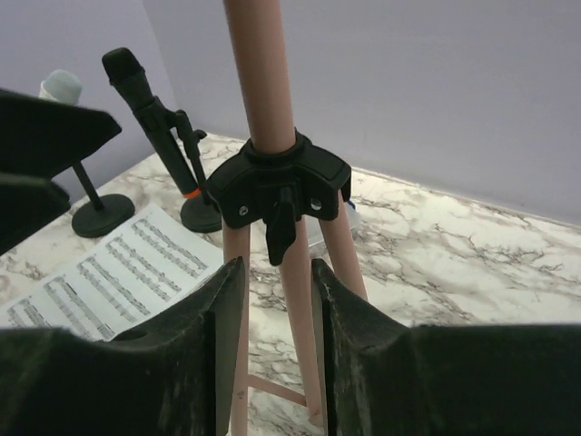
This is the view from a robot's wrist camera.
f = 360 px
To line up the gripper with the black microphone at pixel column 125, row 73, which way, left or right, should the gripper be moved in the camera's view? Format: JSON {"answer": "left"}
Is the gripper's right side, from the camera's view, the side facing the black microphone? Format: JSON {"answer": "no"}
